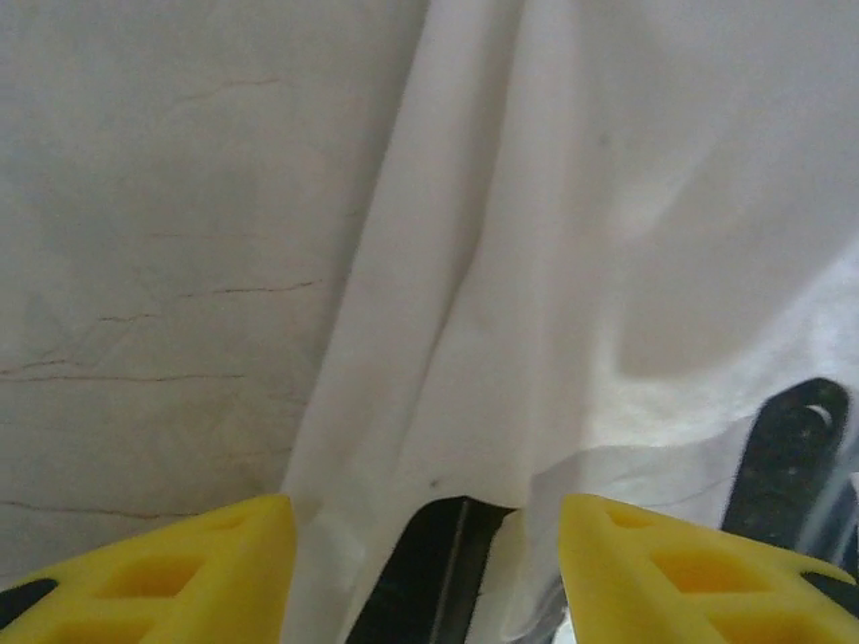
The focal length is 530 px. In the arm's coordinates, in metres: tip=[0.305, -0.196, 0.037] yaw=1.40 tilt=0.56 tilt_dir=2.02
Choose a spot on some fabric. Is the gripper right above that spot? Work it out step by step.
Fabric: at (607, 258)
Where the gripper would land: (393, 491)
Gap right in the picture: about 0.052 m
Gap up in the picture: about 0.046 m
Picture right, in the arm's axes = (cos(yaw), sin(yaw)) = (cos(1.40), sin(1.40)) = (0.170, 0.985)
Picture up, in the arm's axes = (-sin(yaw), cos(yaw)) = (-0.985, 0.170)
Move = gap right * picture right + gap up * picture up = 0.052 * (0.170, 0.985) + 0.046 * (-0.985, 0.170) = (-0.036, 0.059) m
Goal = tip + move = (0.305, -0.196) + (-0.036, 0.059) = (0.269, -0.137) m
Length of the move = sqrt((-0.036)^2 + 0.059^2) = 0.069 m
Lined up (within 0.02 m)? 0.069 >= 0.02, so no
